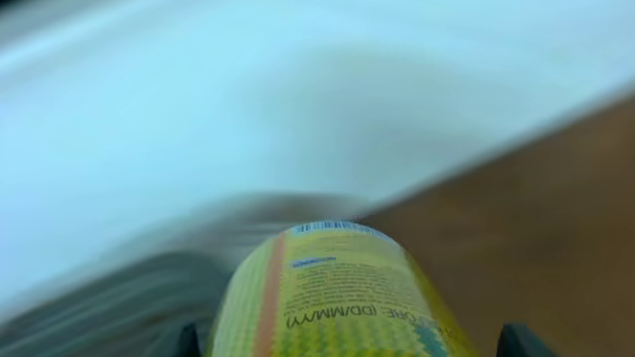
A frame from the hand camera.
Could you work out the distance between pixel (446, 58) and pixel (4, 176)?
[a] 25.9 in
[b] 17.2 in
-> [b]
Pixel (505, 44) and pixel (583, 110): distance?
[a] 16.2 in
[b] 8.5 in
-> [b]
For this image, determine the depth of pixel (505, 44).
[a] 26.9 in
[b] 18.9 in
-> [b]
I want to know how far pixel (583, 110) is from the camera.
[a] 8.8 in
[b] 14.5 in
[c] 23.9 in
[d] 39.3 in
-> [c]
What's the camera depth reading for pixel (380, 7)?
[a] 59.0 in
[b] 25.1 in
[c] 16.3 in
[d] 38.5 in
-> [c]
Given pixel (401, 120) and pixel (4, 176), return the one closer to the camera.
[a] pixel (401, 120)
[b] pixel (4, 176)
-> [b]
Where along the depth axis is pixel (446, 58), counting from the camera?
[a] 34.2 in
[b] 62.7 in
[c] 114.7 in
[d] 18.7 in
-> [d]
